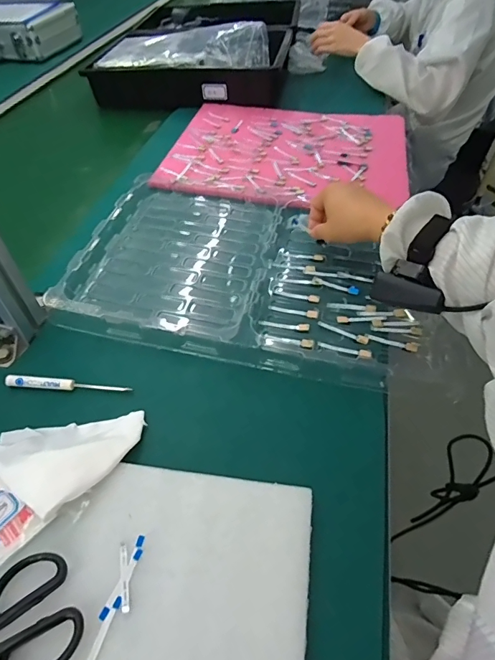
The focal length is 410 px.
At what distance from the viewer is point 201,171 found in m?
0.684

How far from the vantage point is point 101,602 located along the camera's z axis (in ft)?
0.973

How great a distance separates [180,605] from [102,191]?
2.028ft

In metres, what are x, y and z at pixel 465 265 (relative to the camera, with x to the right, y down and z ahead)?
(0.197, -0.058, 0.368)

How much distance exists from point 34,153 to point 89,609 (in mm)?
822

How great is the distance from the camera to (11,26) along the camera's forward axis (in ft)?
3.371

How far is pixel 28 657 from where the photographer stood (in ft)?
0.899

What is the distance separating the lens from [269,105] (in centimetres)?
87.7

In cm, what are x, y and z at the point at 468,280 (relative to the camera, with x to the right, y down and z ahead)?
(20.0, -4.5, 37.0)

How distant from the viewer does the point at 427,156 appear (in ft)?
3.615

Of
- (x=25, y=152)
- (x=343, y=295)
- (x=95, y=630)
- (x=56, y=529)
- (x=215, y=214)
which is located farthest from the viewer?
(x=25, y=152)

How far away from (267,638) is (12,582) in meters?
0.189

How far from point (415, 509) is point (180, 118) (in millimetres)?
846

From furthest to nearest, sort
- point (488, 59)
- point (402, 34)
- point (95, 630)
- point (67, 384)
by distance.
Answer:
point (402, 34), point (488, 59), point (67, 384), point (95, 630)

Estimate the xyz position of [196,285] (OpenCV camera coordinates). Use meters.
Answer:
(-0.065, -0.057, 0.518)

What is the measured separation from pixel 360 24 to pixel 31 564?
1.417 m

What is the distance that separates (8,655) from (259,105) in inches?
37.07

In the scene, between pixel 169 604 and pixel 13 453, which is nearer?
pixel 169 604

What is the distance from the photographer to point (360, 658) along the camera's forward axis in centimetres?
28.9

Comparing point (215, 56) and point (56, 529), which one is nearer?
point (56, 529)

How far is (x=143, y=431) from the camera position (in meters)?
0.394

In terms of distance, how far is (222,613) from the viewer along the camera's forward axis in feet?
0.984

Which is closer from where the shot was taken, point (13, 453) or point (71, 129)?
point (13, 453)
